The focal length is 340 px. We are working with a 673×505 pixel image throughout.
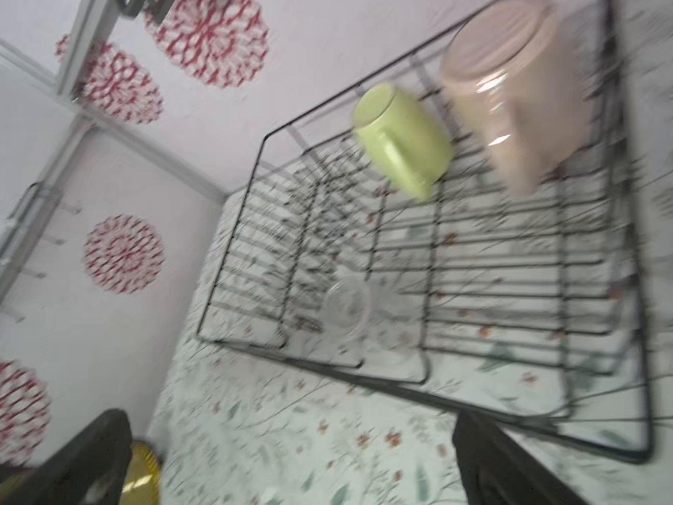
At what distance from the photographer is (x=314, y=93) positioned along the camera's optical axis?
0.596m

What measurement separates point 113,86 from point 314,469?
74.1 cm

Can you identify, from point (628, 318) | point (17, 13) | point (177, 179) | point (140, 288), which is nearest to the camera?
point (628, 318)

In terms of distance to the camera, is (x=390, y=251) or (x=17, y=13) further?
(x=17, y=13)

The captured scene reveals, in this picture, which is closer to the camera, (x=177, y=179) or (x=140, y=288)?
(x=140, y=288)

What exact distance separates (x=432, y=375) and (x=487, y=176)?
0.211 meters

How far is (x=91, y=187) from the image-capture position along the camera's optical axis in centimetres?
69.6

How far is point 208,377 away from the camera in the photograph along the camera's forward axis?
60.4 centimetres

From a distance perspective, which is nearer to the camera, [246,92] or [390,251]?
[390,251]

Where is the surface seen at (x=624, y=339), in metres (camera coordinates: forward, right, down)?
(0.276, 0.203, 0.057)

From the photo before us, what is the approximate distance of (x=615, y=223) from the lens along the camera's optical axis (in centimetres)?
30.6

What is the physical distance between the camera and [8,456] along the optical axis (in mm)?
552

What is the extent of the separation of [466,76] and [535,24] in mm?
49

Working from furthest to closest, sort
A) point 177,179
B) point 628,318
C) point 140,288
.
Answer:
1. point 177,179
2. point 140,288
3. point 628,318

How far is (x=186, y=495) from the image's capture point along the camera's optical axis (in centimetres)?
51.4

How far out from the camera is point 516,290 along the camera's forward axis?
334mm

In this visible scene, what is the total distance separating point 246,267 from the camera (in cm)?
66.7

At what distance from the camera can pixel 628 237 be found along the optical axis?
0.297 m

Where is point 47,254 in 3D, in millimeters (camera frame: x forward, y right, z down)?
(623, -589, 4)

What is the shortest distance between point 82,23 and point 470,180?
0.629 meters

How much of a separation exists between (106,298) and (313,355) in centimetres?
53.2

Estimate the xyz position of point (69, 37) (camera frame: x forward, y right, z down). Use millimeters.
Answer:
(550, -492, -371)

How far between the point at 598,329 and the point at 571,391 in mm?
48
